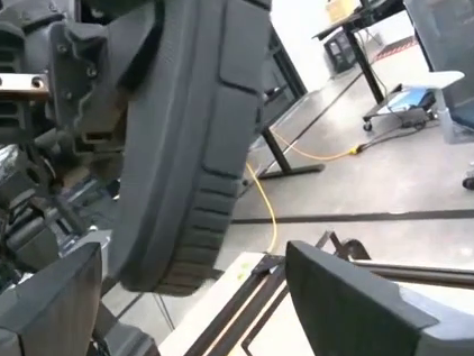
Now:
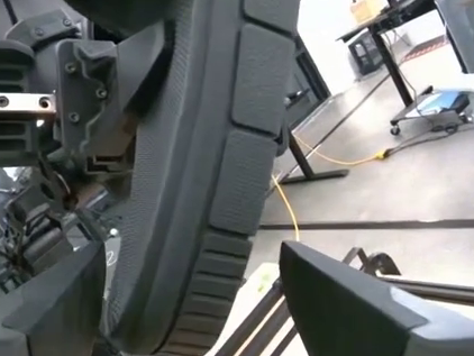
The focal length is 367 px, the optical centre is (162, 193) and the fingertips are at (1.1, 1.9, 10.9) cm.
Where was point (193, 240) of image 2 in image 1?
[190, 183]
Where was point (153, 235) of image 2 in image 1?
[155, 182]
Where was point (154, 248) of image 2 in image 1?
[157, 190]
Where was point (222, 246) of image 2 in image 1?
[216, 185]
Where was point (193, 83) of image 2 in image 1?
[187, 50]
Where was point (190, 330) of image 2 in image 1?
[183, 274]
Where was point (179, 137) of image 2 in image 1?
[175, 96]
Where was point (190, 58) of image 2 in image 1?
[184, 28]
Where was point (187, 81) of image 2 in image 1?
[182, 48]
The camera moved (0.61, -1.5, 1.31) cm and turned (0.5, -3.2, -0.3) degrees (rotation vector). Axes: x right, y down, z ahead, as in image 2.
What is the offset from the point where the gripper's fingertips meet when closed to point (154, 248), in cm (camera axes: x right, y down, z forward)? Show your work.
In image 1: (157, 190)
Lens distortion: small
With the camera's turn undone = (157, 190) rotated by (-0.5, 3.2, 0.3) degrees = (178, 193)
Shift in y = 193 - 248 = -55 px
Pixels from centre = 193 - 193 = 0 px
Depth = (focal length * move down - pixels from centre * move ahead) / shift = (367 * (-1.5) - 0 * 1.31) / (-55) = (-550.5 - 0) / (-55) = -550.5 / (-55) = 10.0 cm
Right of the camera = (x - centre x) * depth / focal length = (154 - 162) * 10.0 / 367 = -0.2 cm
Down from the camera = (y - centre y) * depth / focal length = (248 - 193) * 10.0 / 367 = 1.5 cm
Offset = (right, down, depth) - fingertips = (-0.2, 1.5, 10.0) - (1.1, 1.9, 10.9) = (-1.3, -0.4, -0.9) cm
Between the fingers? yes
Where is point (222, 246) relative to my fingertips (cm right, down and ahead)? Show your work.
In image 1: (216, 185)
Lens distortion: small
With the camera's turn undone = (216, 185) rotated by (-0.5, 3.2, 0.3) degrees = (237, 188)
Shift in y = 188 - 246 = -58 px
Pixels from centre = 188 - 193 = -5 px
Depth = (focal length * move down - pixels from centre * move ahead) / shift = (367 * (-1.5) - (-5) * 1.31) / (-58) = (-550.5 - (-6.55)) / (-58) = -543.95 / (-58) = 9.4 cm
Right of the camera = (x - centre x) * depth / focal length = (222 - 162) * 9.4 / 367 = 1.5 cm
Down from the camera = (y - centre y) * depth / focal length = (246 - 193) * 9.4 / 367 = 1.4 cm
Offset = (right, down, depth) - fingertips = (1.5, 1.4, 9.4) - (1.1, 1.9, 10.9) = (0.4, -0.5, -1.5) cm
Between the fingers? maybe
